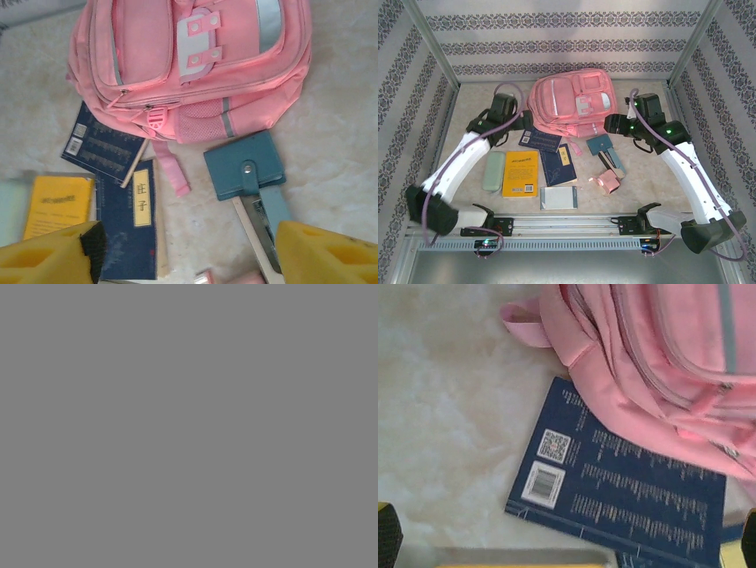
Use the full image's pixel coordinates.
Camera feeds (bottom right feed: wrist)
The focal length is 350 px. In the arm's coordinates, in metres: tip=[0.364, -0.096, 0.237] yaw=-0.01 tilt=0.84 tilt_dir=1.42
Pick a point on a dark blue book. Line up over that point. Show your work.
Dark blue book: at (625, 487)
Going straight down, the gripper lands at: (528, 527)
Offset right in the image ≈ 0.084 m
Offset up in the image ≈ 0.034 m
Image right, in the arm's axes = (cos(yaw), sin(yaw)) = (cos(-0.01), sin(-0.01)) = (1.000, -0.010)
Image up, in the arm's axes = (-sin(yaw), cos(yaw)) = (0.010, 1.000)
Move = offset right · image right + offset up · image up = 0.084 · (1.000, -0.010) + 0.034 · (0.010, 1.000) = (0.084, 0.033) m
New position = tip + move = (0.364, -0.096) + (0.084, 0.033) = (0.448, -0.063) m
Length of the move = √(0.084² + 0.033²) = 0.090 m
Lined up to begin with (within 0.02 m)? 0.090 ≥ 0.02, so no
